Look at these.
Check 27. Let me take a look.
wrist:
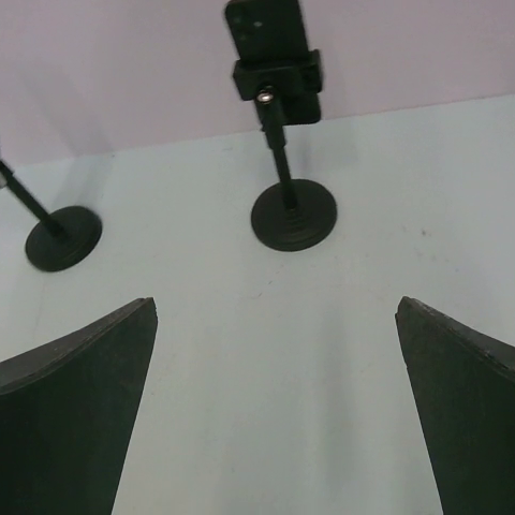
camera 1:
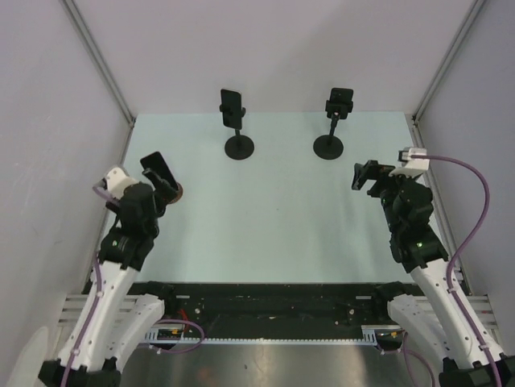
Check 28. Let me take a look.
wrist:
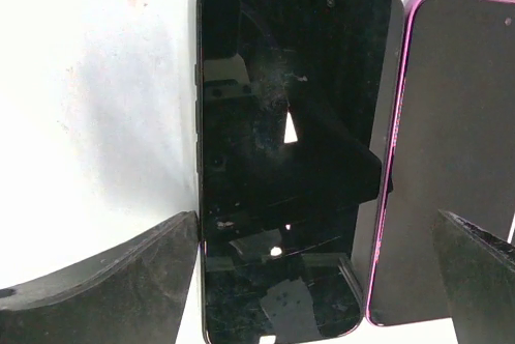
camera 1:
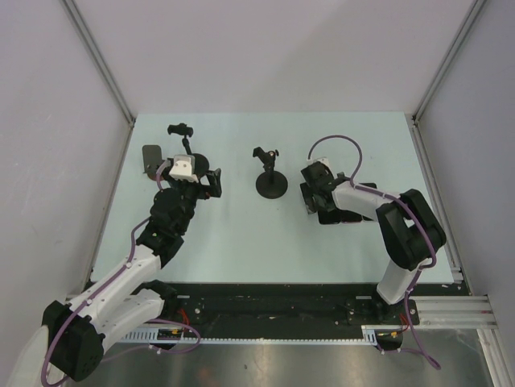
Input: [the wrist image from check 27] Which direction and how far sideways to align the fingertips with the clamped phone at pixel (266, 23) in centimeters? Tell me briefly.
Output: Should be 1.0 centimeters to the left.
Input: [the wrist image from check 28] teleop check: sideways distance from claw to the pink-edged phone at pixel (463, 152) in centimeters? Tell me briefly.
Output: 6.3 centimeters to the right, roughly.
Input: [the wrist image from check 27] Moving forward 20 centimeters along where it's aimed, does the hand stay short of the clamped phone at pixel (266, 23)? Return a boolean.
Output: true
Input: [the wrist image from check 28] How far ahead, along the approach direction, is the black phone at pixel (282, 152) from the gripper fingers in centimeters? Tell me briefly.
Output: 1.9 centimeters.
